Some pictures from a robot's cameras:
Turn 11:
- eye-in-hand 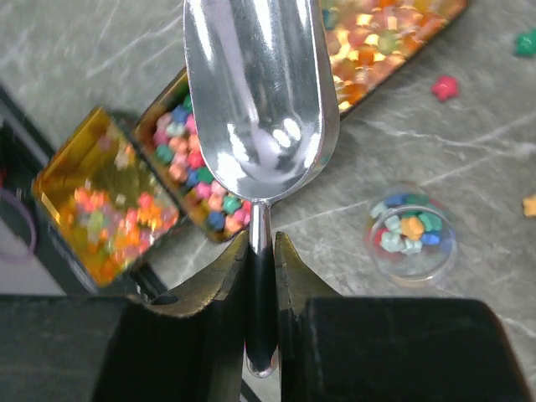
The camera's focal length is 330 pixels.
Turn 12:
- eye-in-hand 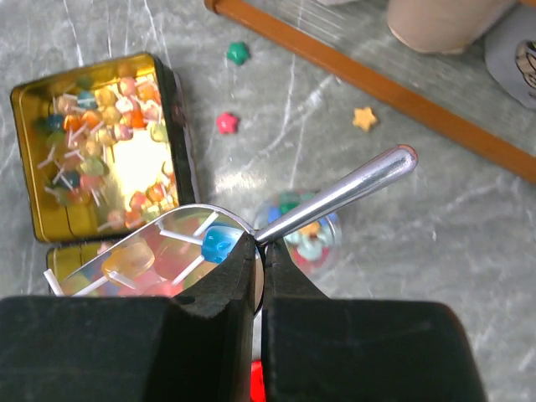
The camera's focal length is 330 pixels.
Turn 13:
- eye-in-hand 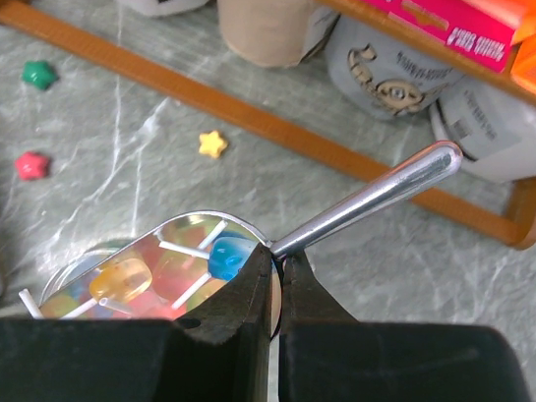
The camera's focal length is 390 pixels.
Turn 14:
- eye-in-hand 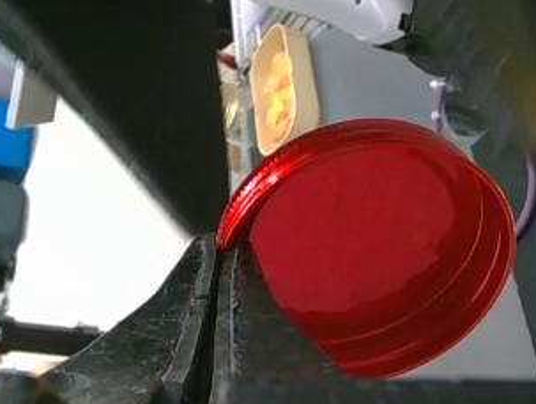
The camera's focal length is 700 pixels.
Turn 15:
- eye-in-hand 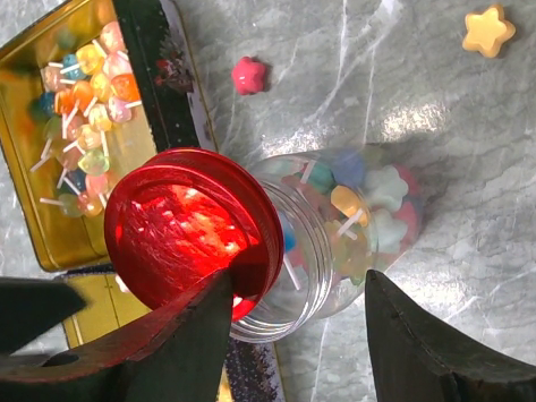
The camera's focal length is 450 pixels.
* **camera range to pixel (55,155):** 15.9 inches
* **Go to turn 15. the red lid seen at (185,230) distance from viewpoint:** 5.9 inches
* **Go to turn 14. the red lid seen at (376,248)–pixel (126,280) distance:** 71.5 inches
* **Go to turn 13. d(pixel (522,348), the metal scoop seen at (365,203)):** 13.6 inches
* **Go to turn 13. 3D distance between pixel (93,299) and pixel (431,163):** 5.4 inches
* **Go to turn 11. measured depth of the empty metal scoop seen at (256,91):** 4.9 inches
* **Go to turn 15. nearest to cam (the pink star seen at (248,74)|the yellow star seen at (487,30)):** The yellow star
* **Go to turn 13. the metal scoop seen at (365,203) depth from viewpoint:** 4.3 inches
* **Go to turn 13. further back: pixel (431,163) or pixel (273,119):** Pixel (273,119)
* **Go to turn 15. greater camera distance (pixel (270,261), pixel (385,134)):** Pixel (385,134)
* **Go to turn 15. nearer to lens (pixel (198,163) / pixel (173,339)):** Pixel (173,339)
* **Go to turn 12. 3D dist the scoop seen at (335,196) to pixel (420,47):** 10.5 inches
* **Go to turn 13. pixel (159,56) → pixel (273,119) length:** 4.6 inches
